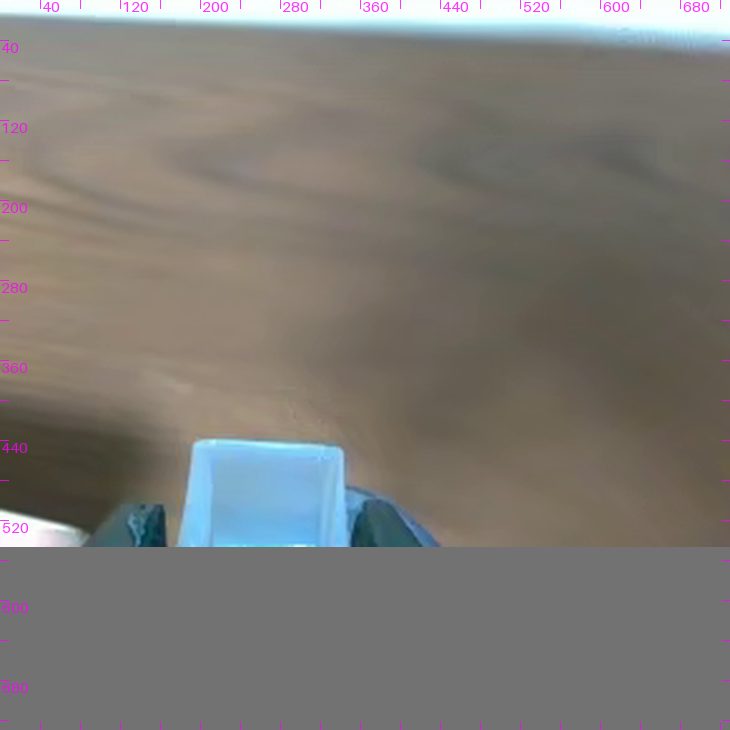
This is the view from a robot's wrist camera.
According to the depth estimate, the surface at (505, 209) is 44.8 cm from the camera.
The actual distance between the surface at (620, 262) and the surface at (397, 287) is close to 11.4 cm.
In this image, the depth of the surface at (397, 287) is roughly 43.0 cm.
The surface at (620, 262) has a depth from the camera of 43.7 cm.
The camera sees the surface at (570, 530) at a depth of 38.3 cm.
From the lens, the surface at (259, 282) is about 42.9 cm away.
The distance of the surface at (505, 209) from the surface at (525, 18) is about 11.9 cm.
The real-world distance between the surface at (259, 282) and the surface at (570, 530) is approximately 19.0 cm.
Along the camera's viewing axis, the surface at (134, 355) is 41.1 cm out.
